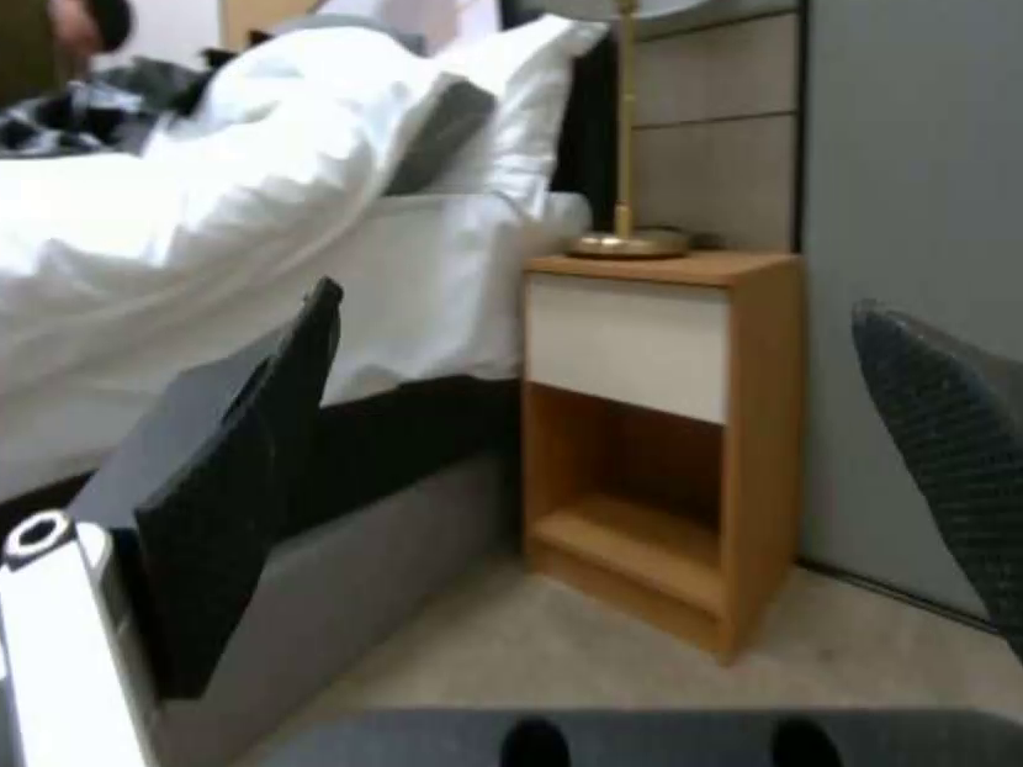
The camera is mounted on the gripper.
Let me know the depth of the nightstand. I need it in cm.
84.9 cm

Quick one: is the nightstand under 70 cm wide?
yes

